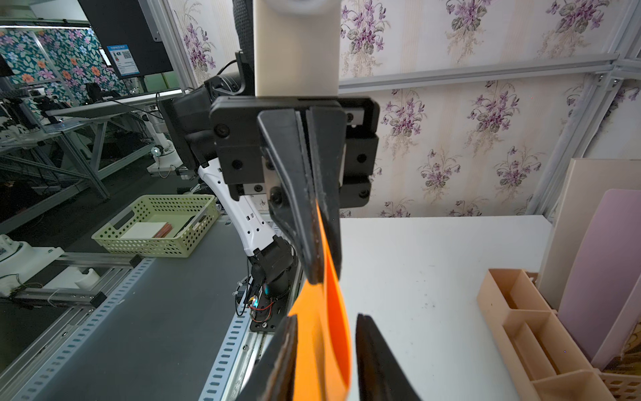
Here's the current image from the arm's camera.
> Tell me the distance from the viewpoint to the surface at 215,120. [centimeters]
about 12.2 centimeters
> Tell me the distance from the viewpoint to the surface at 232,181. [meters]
about 0.142 meters
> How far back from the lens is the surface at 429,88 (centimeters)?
about 58.9 centimeters
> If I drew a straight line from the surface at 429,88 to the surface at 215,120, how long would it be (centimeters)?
about 62.0 centimeters
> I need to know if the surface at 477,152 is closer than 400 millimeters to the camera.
no
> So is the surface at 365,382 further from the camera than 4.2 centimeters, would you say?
yes
